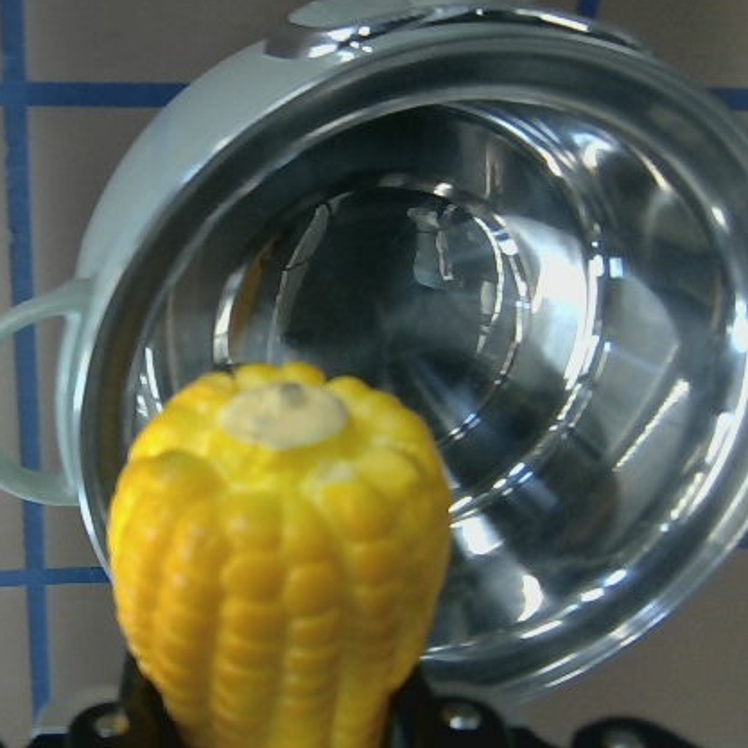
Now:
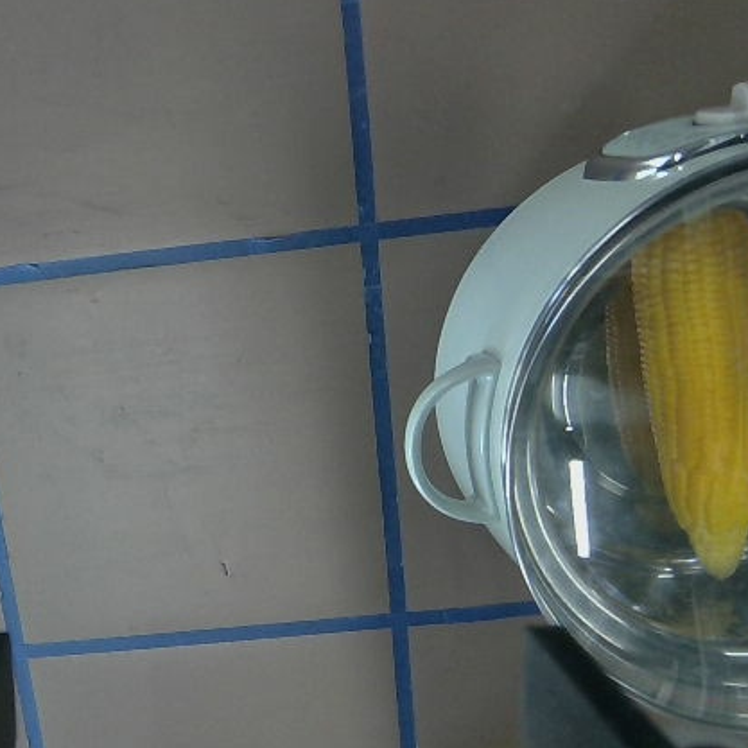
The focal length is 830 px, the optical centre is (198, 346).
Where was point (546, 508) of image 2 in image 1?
hidden
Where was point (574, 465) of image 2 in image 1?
hidden
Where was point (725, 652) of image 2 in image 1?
hidden
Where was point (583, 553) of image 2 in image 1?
hidden
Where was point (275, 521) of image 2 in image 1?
out of view
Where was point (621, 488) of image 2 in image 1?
hidden
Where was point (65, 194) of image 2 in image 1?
out of view
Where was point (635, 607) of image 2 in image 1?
hidden
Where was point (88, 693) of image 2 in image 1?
out of view
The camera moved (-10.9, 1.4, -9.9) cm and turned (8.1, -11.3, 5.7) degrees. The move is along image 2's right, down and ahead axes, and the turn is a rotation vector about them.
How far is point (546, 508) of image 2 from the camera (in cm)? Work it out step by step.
Match in image 1: hidden, so can't triangulate
Depth ≈ 35.9 cm
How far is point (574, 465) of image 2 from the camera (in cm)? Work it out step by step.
Match in image 1: hidden, so can't triangulate
Depth ≈ 42.6 cm
